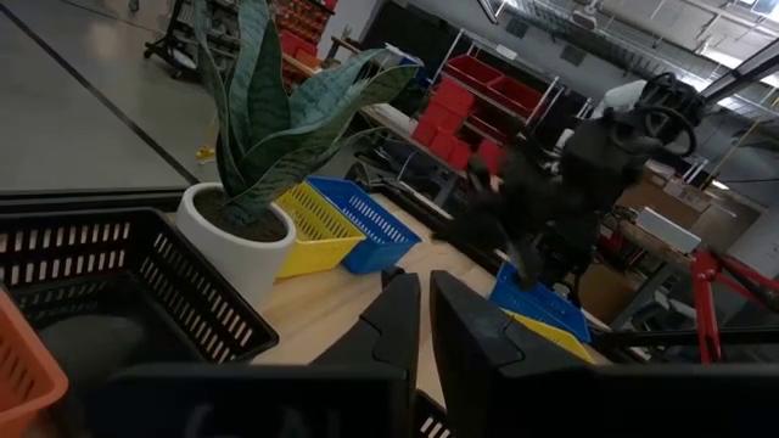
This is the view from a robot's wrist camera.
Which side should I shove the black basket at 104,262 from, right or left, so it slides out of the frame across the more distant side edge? Left
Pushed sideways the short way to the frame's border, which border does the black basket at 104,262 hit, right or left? Left
